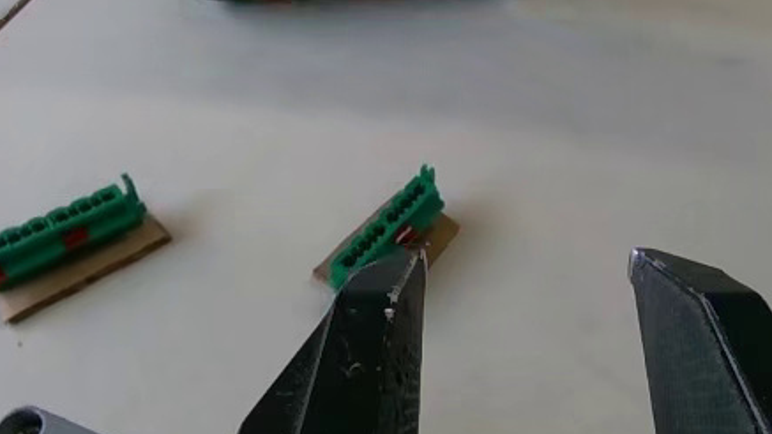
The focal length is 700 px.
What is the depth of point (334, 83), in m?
0.26
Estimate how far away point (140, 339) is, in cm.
19.2
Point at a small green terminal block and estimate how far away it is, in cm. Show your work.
Position in the image: (20, 253)
Opposite edges: (47, 213), (67, 256)
Apparent span = √((67 - 47)² + (256 - 213)²) = 47 px
Physical span ≈ 1.4 cm
Depth = focal length · physical span / apparent span = 700 · 1.4 / 47 = 20.9 cm
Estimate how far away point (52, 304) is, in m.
0.20
